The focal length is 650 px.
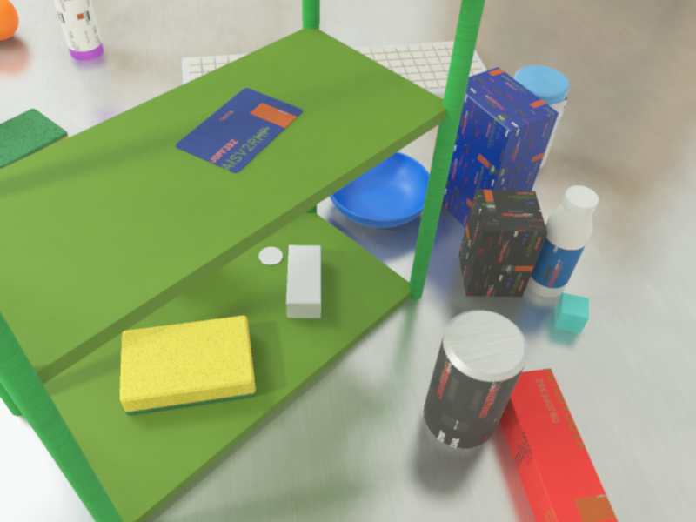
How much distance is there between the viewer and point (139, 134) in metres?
0.466

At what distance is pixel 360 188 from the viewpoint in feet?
2.575

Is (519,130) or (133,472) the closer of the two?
(133,472)

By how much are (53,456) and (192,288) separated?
296 millimetres

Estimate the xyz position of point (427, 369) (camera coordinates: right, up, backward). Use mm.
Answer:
(76, -104, -626)

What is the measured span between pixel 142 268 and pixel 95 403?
0.246m

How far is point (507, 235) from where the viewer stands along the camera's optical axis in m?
0.618

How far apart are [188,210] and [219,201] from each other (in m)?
0.021

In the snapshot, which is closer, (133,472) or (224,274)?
(133,472)

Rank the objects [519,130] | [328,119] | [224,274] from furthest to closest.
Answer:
1. [224,274]
2. [519,130]
3. [328,119]

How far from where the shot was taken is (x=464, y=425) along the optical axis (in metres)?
0.538

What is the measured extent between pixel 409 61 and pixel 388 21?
0.480ft

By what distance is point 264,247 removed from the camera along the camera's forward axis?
0.704 metres

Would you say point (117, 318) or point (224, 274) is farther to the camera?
point (224, 274)

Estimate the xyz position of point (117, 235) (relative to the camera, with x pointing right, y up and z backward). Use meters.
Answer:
(-0.141, 0.016, -0.401)

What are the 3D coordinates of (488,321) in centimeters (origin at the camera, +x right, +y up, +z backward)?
(11.1, -4.8, -51.5)

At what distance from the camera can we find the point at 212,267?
0.397m

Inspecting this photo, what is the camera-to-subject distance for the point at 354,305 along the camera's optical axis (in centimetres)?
65.8

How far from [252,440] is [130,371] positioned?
0.401 ft

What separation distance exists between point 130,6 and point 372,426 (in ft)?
2.678

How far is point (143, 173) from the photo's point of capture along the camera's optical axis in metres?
0.439

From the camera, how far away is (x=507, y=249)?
63.3cm

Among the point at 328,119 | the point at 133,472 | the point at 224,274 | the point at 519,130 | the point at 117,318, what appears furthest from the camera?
the point at 224,274
